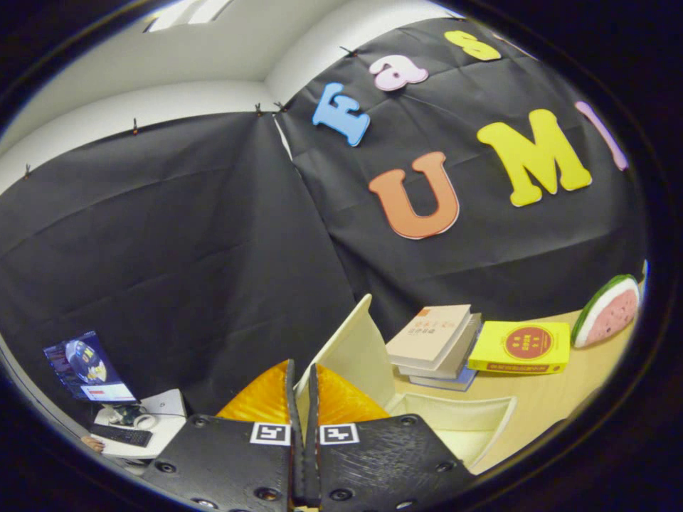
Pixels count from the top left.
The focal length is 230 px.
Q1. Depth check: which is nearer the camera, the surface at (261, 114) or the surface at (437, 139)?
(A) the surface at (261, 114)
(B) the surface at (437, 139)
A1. B

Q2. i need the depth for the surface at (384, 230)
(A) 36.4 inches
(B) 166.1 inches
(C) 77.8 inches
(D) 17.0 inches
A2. A

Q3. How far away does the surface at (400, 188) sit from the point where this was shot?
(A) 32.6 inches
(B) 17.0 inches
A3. A

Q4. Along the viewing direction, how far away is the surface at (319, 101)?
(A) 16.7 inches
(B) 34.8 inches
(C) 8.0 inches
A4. B

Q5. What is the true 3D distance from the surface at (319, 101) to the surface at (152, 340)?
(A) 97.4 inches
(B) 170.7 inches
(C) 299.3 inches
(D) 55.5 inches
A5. D

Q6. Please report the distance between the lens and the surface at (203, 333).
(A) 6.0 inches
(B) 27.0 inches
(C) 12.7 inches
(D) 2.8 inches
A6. B

